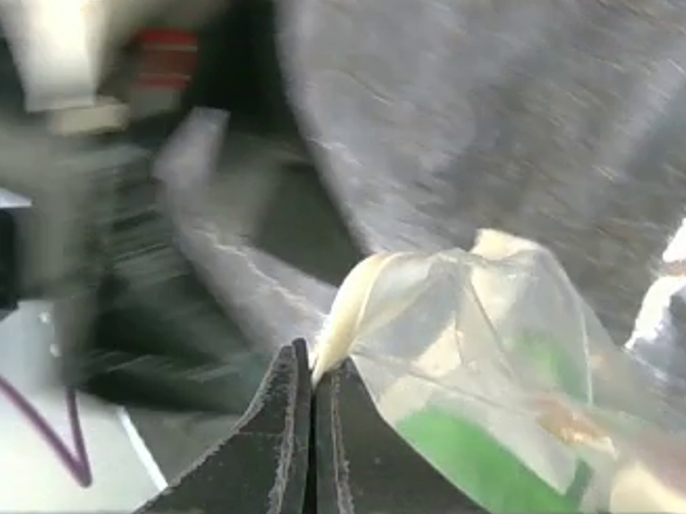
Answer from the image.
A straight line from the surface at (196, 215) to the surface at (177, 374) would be 8.9 centimeters long.
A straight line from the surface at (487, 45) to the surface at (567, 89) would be 4.1 centimeters long.
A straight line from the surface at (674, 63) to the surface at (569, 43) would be 4.1 centimeters long.
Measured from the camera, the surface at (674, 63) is 27.0 centimeters away.
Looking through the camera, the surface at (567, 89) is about 29.9 centimeters away.
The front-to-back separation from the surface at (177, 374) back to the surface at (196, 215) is 7.2 centimeters.
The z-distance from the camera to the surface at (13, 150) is 23.1 centimeters.
